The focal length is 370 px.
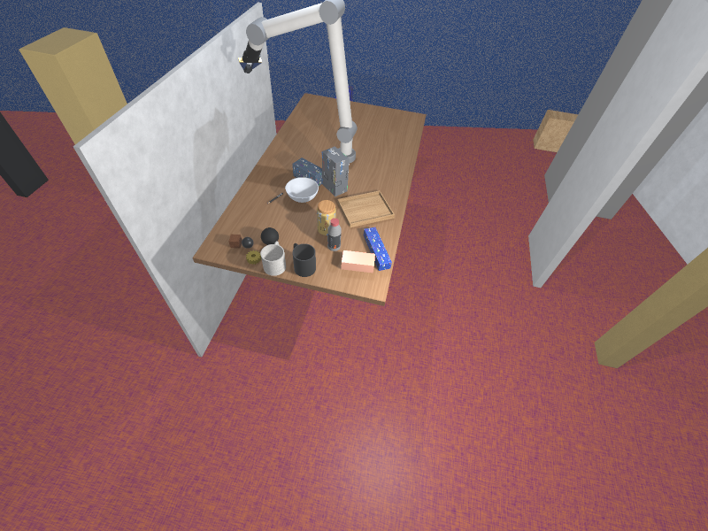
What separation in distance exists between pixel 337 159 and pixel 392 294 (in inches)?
45.53

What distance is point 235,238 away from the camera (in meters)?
1.370

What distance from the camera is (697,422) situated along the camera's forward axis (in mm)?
2006

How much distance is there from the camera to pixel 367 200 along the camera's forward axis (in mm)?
1597

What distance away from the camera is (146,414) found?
1.863m

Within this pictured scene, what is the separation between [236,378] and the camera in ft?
6.585

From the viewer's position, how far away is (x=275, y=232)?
54.07 inches

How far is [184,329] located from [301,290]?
763 mm

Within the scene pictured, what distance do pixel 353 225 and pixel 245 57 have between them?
0.808 metres

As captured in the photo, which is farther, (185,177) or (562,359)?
(562,359)

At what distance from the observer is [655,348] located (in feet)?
7.484

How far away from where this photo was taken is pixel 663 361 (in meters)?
2.227

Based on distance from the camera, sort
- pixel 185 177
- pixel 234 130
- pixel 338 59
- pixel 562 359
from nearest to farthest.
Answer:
pixel 338 59
pixel 185 177
pixel 234 130
pixel 562 359

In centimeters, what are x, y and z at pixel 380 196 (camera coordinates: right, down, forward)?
(11.7, -30.1, 161.0)

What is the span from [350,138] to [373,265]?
0.662m

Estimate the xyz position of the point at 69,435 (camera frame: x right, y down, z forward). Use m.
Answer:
(-1.363, 0.816, 1.782)

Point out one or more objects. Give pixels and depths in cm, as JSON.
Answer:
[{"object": "tray", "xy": [365, 209], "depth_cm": 156.1}, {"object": "ball", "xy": [269, 235], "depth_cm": 135.7}, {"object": "mug", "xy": [303, 254], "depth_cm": 134.2}, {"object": "bottle", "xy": [334, 234], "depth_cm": 133.9}]
